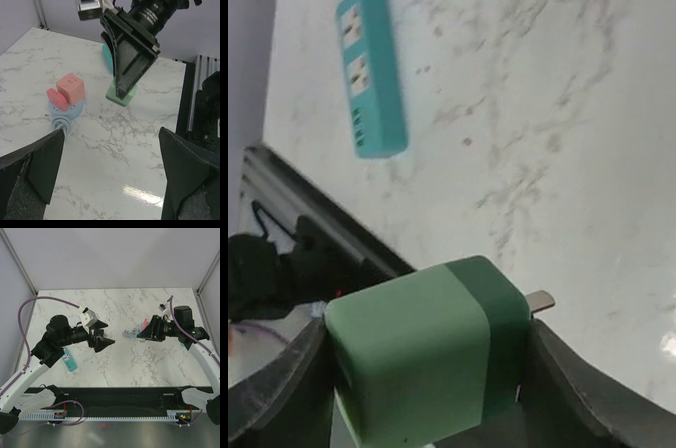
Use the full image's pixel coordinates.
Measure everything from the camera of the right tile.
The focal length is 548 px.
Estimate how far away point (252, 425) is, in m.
0.078
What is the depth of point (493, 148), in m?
0.445
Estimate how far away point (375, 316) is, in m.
0.127
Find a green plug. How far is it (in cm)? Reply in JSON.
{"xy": [425, 362], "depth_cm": 12.3}
